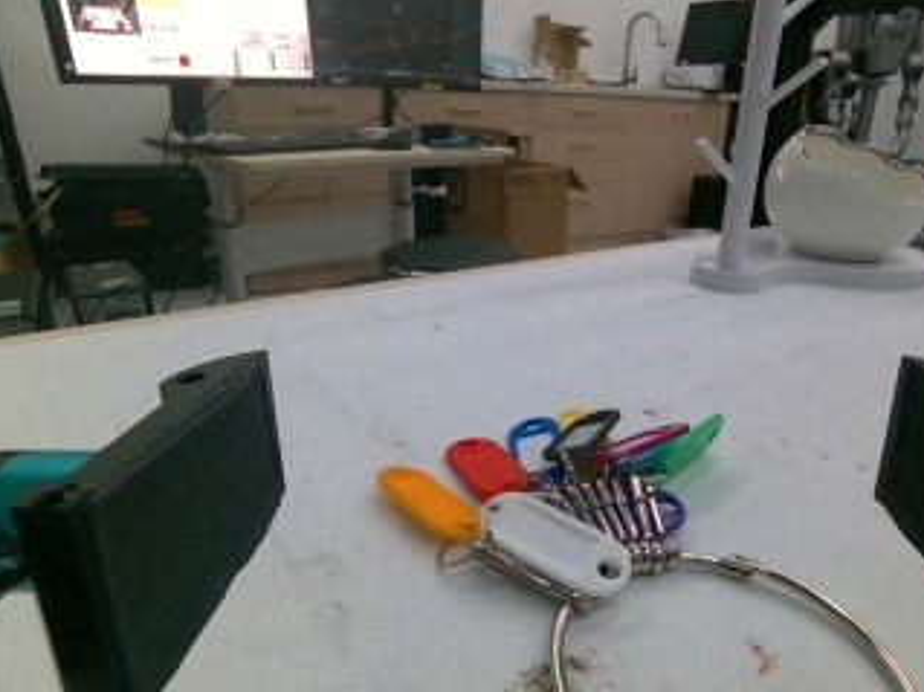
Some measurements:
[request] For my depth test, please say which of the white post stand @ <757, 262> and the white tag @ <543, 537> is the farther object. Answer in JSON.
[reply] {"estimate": "white post stand"}
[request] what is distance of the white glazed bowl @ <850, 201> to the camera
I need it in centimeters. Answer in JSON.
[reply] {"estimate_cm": 50.1}
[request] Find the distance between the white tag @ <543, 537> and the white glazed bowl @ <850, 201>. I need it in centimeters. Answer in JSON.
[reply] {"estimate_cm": 44.1}
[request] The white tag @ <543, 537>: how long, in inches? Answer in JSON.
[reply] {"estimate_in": 1.9}
